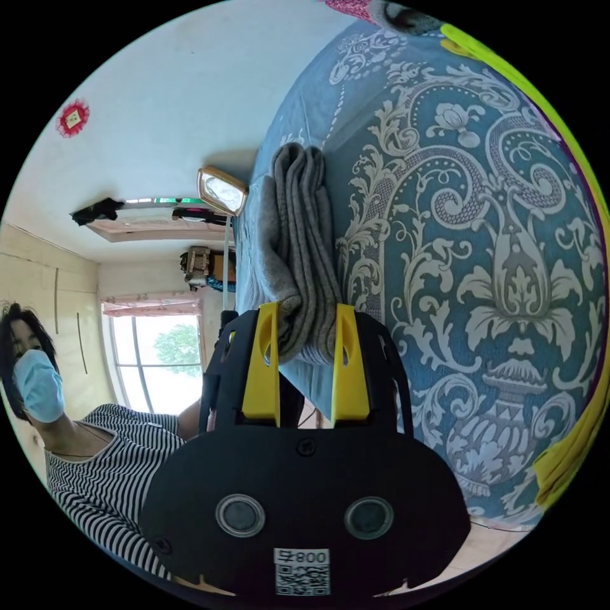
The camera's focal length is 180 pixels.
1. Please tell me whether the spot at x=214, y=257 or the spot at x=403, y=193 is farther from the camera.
The spot at x=214, y=257.
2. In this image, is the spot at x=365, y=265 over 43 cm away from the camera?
No.
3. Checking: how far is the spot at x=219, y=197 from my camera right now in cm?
About 121 cm.
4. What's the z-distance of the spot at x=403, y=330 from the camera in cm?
About 16 cm.
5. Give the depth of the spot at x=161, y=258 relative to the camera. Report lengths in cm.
About 277 cm.
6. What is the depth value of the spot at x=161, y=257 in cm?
About 272 cm.
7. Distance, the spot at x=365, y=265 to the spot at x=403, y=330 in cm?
About 9 cm.
